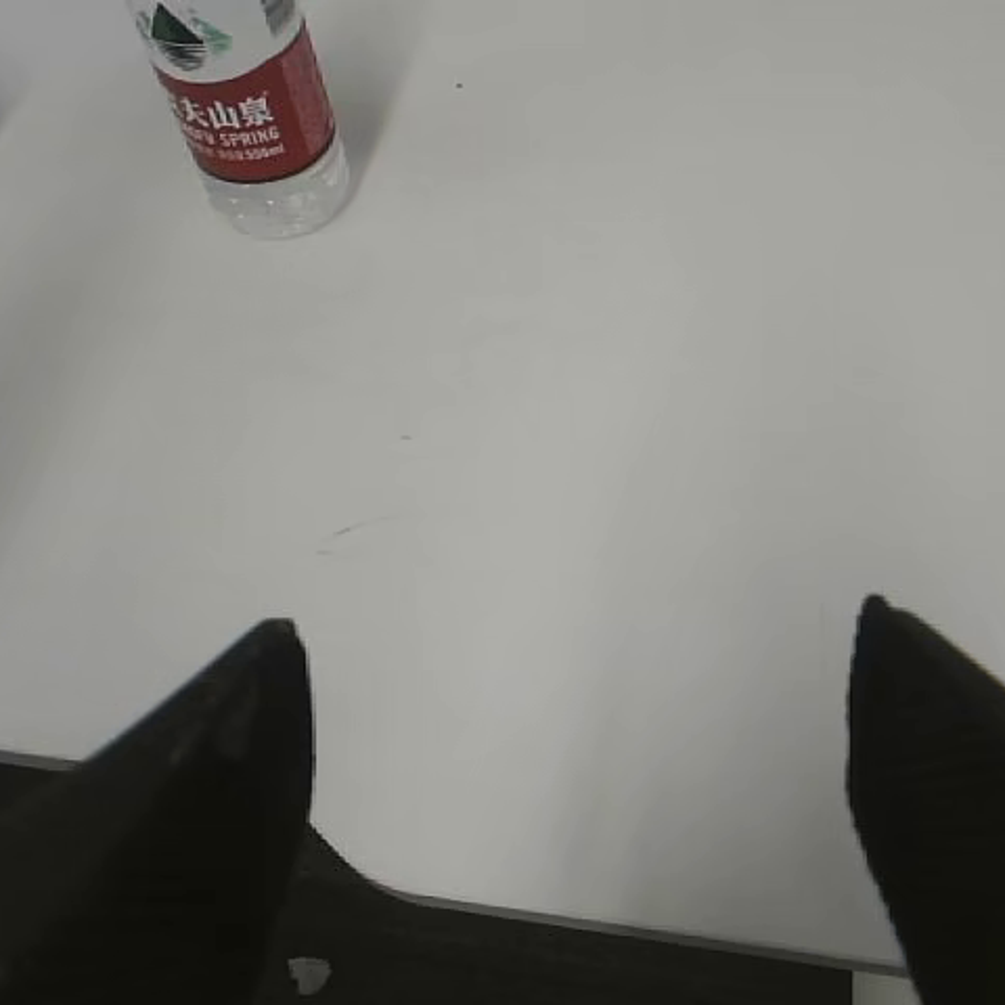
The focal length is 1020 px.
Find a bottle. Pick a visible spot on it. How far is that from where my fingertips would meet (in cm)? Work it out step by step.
Where the fingertips would meet: at (579, 679), depth ≈ 12.1 cm
Bottle: at (237, 72), depth ≈ 38.3 cm
Forward = object depth - fingertip depth = 38.3 - 12.1 = 26.2 cm
Right of the fingertips ≈ -12.9 cm
Down from the fingertips ≈ -17.1 cm
Total distance = sqrt(forward^2 + right^2 + down^2) = sqrt(26.2^2 + (-12.9)^2 + (-17.1)^2) = 33.8 cm
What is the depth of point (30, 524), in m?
0.383
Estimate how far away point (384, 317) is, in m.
0.433
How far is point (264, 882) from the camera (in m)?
0.105
